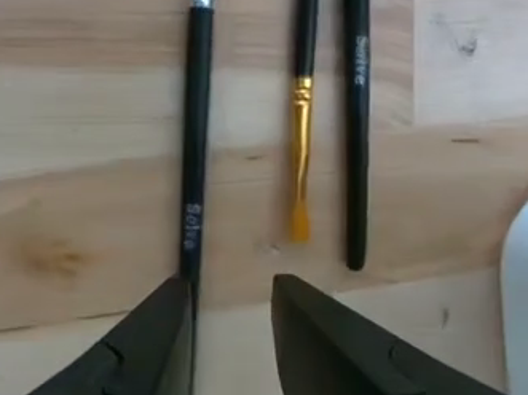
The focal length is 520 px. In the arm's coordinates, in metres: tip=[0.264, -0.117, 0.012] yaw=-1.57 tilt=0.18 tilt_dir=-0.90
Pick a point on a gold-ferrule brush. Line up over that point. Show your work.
Gold-ferrule brush: pixel (302, 152)
Where the gripper would land: (213, 253)
Error right in the picture ≈ 0.023 m
Error up in the picture ≈ 0.026 m
Picture right, in the arm's axes = (cos(yaw), sin(yaw)) = (cos(-1.57), sin(-1.57)) = (0.001, -1.000)
Picture up, in the arm's axes = (-sin(yaw), cos(yaw)) = (1.000, 0.001)
Move = error right × picture right + error up × picture up = 0.023 × (0.001, -1.000) + 0.026 × (1.000, 0.001) = (0.026, -0.023) m
Goal = tip + move = (0.264, -0.117) + (0.026, -0.023) = (0.290, -0.140) m
Length of the move = √(0.026² + (-0.023)²) = 0.035 m
Lined up already (within 0.02 m)? 0.035 ≥ 0.02, so no
